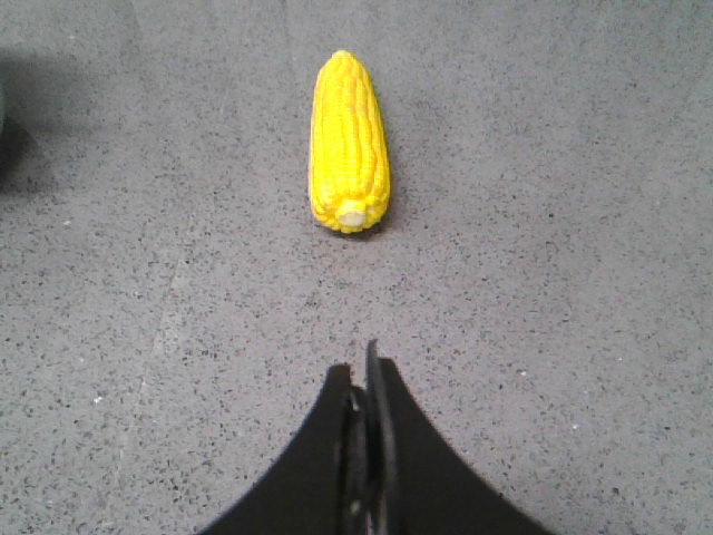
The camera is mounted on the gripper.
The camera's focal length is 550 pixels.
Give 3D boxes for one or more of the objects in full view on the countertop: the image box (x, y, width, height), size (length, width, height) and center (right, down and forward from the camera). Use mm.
- yellow corn cob: [309, 50, 82, 183]; [158, 48, 45]; [-7, -87, 377] mm

